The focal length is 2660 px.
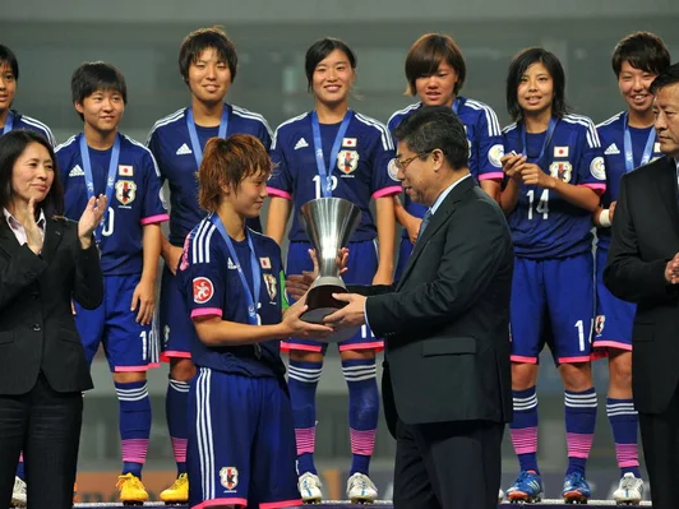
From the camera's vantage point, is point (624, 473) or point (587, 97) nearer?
point (624, 473)

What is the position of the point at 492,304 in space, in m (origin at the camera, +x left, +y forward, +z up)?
(-0.45, 7.75, -0.15)

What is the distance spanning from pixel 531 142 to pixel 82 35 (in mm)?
6772

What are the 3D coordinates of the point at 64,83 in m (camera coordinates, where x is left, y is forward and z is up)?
(1.83, 17.68, 1.14)

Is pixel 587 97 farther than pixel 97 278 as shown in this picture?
Yes

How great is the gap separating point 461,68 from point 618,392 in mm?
1639

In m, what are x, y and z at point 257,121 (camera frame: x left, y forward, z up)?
(0.36, 11.69, 0.58)

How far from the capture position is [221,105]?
11.7 meters

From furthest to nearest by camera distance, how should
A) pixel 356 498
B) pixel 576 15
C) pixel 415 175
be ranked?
pixel 576 15 > pixel 356 498 > pixel 415 175

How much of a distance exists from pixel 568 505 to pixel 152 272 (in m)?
2.02

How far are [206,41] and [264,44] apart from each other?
650 centimetres

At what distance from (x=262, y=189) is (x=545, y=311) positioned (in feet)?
10.3

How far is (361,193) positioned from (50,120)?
22.0ft

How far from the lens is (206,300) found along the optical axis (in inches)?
325

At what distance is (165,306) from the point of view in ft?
37.5

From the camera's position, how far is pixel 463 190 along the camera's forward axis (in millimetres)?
7775

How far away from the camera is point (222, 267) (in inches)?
328

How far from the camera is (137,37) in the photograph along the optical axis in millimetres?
17881

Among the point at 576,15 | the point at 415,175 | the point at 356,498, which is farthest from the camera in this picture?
the point at 576,15

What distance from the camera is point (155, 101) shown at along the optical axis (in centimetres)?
1802

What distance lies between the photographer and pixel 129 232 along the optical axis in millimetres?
11290

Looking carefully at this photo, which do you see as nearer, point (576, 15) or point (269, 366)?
point (269, 366)

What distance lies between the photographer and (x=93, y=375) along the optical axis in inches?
841
